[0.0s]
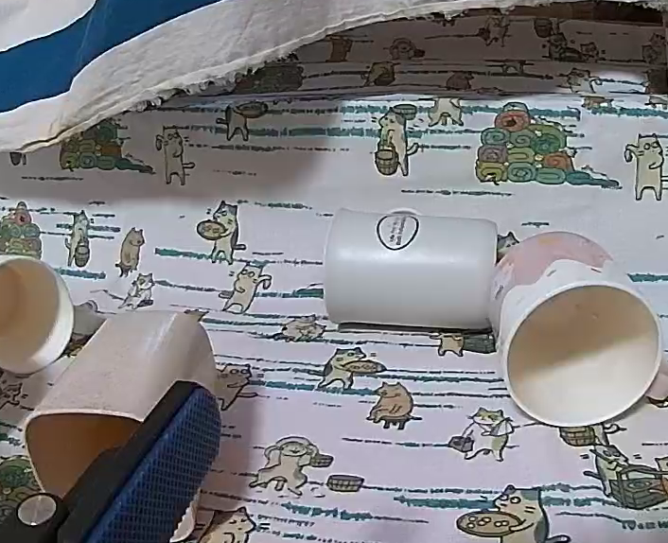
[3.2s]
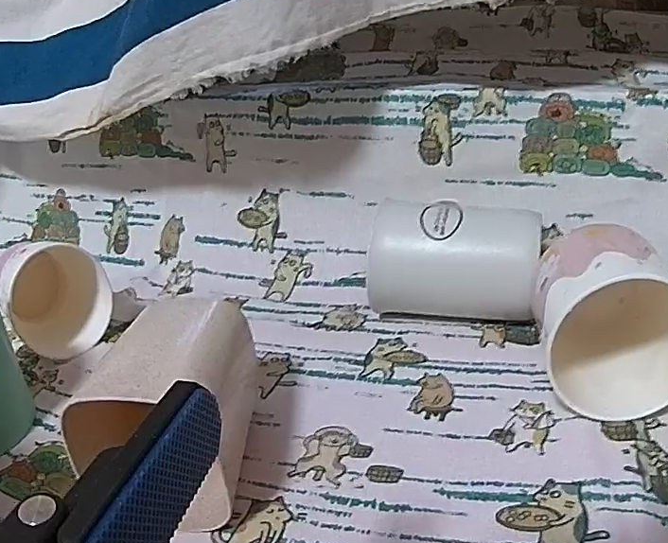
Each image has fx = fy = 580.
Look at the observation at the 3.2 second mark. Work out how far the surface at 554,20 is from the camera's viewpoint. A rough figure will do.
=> about 20 inches
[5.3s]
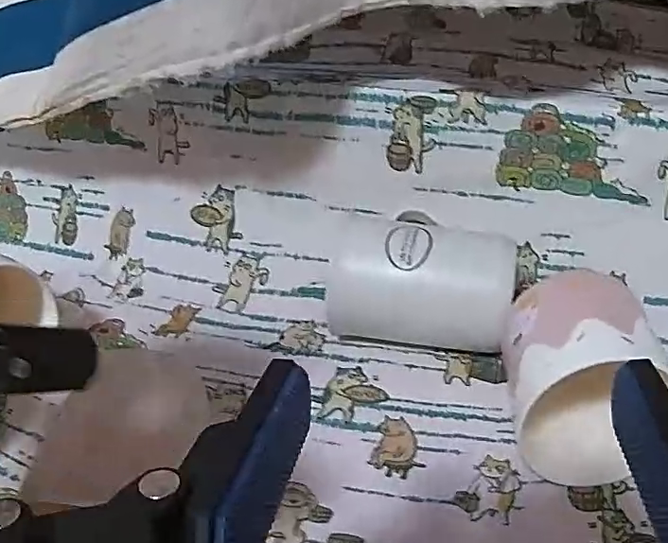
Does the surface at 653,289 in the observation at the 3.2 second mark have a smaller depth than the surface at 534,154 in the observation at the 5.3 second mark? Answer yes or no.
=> yes
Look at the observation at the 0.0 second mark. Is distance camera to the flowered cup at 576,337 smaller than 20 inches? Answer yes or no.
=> yes
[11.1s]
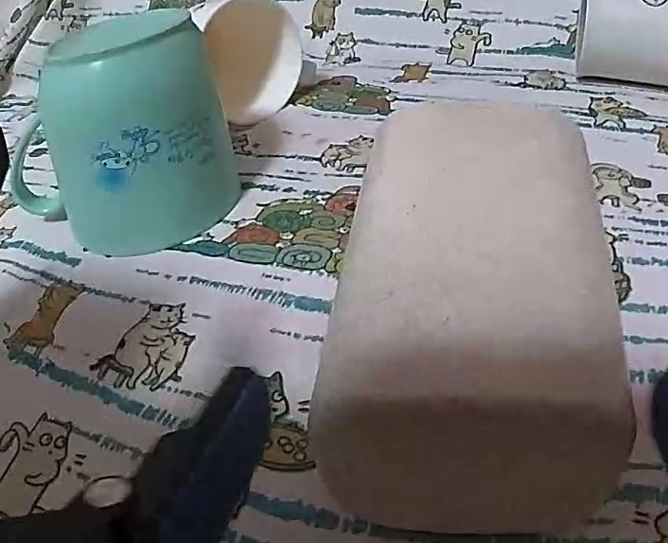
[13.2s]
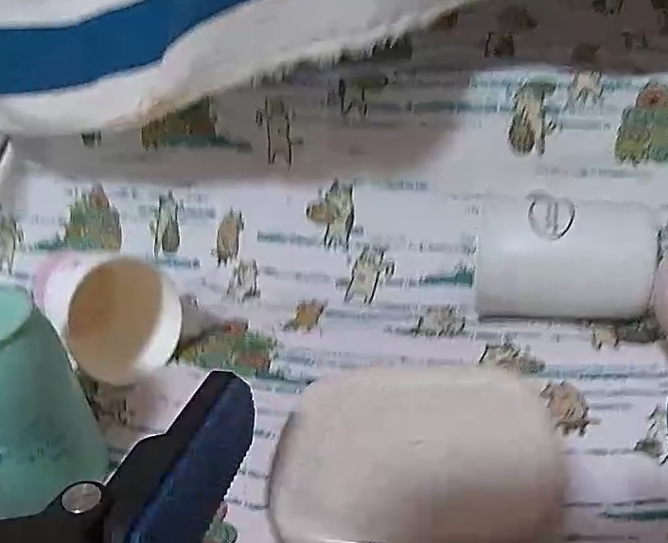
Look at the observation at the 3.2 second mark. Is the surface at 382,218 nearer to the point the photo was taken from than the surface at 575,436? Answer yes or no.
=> no
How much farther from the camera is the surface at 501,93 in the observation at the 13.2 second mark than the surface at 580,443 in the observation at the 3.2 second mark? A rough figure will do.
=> 5 inches
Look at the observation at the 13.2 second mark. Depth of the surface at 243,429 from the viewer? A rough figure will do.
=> about 5 inches
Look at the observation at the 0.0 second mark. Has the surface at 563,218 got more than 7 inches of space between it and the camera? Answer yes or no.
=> yes
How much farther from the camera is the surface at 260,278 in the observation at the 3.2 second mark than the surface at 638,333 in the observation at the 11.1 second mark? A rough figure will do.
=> 12 inches
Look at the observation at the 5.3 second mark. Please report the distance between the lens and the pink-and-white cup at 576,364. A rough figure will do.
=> about 9 inches
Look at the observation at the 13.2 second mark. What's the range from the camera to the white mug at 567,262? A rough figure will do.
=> about 13 inches
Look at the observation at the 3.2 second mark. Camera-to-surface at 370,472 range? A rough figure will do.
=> about 10 inches
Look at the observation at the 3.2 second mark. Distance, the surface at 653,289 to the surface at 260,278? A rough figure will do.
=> about 12 inches
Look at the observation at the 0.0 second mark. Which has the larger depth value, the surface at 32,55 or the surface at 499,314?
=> the surface at 32,55
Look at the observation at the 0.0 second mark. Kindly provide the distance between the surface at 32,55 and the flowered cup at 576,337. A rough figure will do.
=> about 20 inches
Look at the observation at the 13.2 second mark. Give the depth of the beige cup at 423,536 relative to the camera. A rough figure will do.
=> about 4 inches
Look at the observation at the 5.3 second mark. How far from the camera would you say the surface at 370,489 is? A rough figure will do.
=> about 11 inches
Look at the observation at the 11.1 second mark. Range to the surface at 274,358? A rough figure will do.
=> about 8 inches
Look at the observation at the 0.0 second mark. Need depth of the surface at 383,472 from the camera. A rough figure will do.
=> about 10 inches
